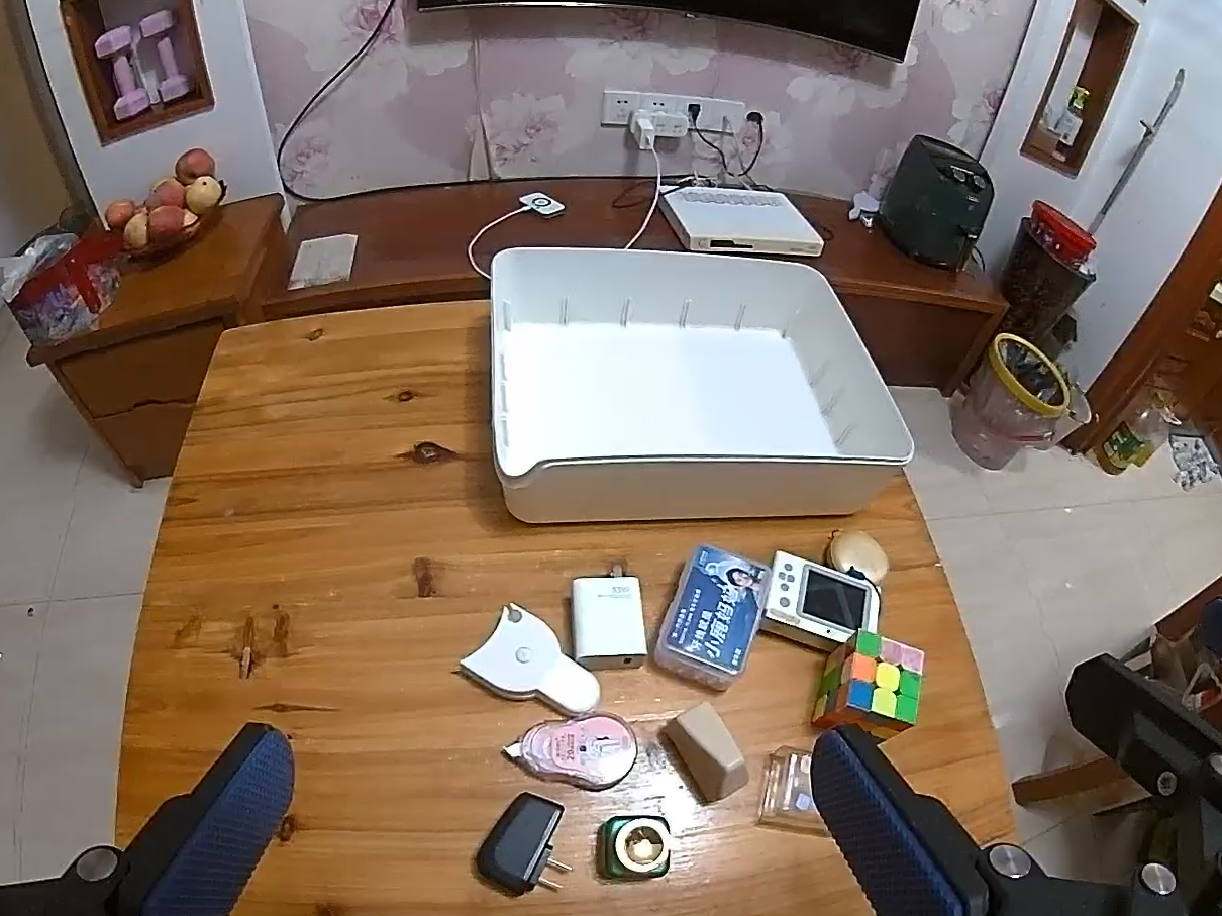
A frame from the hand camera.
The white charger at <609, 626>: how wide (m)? 0.045
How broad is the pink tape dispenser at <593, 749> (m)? 0.040
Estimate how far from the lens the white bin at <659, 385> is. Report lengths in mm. 523
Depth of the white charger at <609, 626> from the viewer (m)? 0.384
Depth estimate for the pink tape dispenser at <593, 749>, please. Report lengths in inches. 13.9
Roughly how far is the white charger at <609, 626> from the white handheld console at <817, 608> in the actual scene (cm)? 14.7
